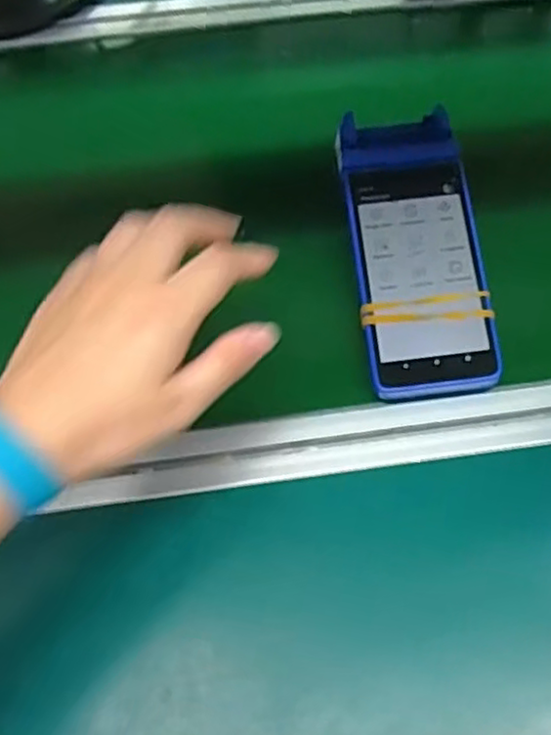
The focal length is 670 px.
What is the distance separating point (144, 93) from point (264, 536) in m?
0.591

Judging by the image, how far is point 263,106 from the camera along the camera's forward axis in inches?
32.45

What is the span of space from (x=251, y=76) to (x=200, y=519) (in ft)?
1.897

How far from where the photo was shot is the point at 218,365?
1.067 feet

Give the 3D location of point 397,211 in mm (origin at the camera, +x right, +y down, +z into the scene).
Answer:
(84, -98, 458)

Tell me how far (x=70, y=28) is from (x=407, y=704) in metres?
0.629

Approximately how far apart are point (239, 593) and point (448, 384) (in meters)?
0.178

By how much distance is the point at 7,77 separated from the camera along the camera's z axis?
0.778 m

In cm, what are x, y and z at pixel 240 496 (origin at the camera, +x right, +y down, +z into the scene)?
(-1.8, 8.1, 40.3)

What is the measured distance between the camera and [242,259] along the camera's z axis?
34.5cm

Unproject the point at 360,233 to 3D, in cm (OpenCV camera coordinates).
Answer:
(6.0, -8.3, 45.2)

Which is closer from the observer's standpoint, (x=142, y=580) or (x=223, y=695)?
(x=223, y=695)

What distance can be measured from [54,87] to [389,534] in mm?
645

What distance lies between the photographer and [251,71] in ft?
2.661

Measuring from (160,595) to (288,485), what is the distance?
3.77 inches

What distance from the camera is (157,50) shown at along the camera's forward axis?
2.617 feet

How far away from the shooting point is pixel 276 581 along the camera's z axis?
14.48 inches

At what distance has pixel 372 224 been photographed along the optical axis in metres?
0.455

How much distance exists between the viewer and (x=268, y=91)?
81.9 centimetres
